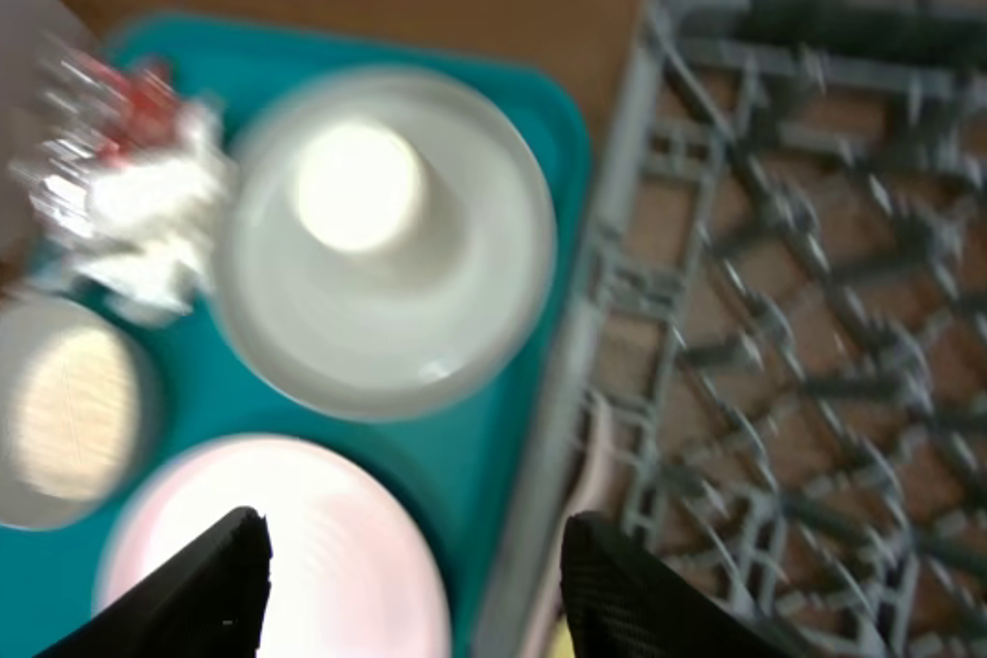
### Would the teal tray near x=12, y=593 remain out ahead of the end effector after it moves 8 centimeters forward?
yes

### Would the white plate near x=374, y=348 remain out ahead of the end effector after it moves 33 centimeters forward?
no

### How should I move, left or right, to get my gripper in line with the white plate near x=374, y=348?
left

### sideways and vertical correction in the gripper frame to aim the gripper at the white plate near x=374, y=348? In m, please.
left 0.022 meters; down 0.078 meters

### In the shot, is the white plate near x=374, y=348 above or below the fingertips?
above

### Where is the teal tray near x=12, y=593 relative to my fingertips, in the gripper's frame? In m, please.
left 0.239 meters; down 0.223 meters; forward 0.181 meters

